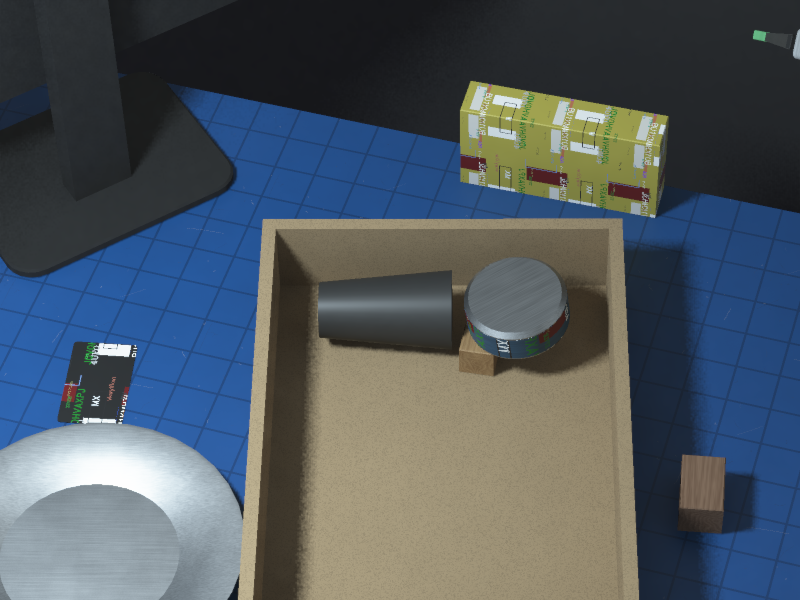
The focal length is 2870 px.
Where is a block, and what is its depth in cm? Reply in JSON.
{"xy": [701, 494], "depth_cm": 225.9}
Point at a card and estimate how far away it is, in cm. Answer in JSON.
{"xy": [97, 383], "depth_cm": 238.4}
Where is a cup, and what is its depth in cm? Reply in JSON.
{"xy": [389, 309], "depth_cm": 235.5}
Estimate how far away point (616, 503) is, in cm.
226.0
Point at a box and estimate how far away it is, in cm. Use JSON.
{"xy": [563, 148], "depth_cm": 245.8}
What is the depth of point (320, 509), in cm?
229.3
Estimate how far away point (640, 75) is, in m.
2.921
